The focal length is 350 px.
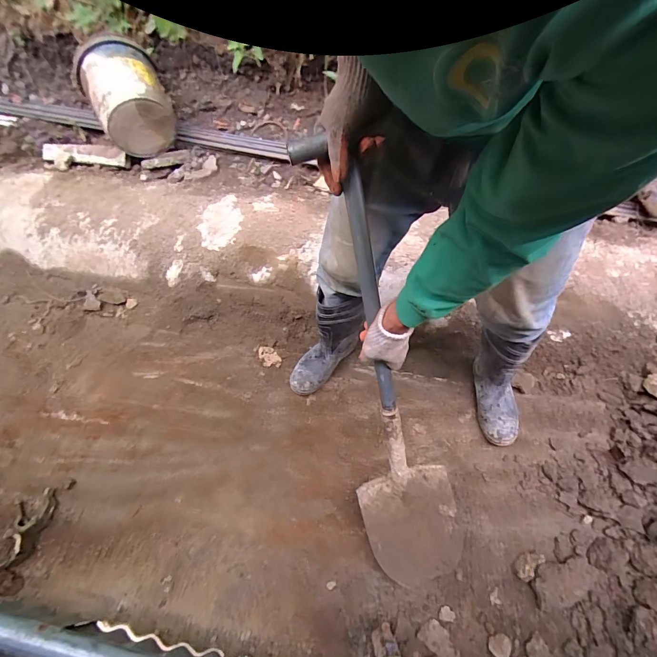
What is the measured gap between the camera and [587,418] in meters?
1.08

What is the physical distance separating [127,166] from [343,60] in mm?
1464

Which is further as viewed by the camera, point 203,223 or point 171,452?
point 203,223

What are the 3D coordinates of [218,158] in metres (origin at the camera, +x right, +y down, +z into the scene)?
(-0.476, -0.739, 1.532)

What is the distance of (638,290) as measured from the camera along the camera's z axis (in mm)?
1115

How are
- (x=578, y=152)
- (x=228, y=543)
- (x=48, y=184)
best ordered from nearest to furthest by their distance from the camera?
(x=578, y=152) < (x=228, y=543) < (x=48, y=184)

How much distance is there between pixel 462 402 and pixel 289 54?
1.53 metres

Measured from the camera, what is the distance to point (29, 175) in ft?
4.99

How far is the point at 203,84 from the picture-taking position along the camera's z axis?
158.4cm

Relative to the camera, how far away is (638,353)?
1098 mm

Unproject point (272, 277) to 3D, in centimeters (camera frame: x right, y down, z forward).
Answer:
(-20.1, -18.2, 125.6)

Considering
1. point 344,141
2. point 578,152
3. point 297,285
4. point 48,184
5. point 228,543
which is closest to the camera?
point 578,152

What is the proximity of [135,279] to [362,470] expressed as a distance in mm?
1071

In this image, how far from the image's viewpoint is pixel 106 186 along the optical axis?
147.6cm

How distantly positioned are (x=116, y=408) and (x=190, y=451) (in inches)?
11.93

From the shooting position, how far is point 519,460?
3.335 ft

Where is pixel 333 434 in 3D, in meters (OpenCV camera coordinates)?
(0.015, 0.325, 1.077)

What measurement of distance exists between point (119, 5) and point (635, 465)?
2.49 metres

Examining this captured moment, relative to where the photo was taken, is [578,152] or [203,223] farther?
[203,223]

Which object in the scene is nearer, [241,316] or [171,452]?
[171,452]

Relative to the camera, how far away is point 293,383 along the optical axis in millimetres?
1113

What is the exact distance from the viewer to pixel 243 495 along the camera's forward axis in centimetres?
99.5

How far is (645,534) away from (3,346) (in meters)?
2.06
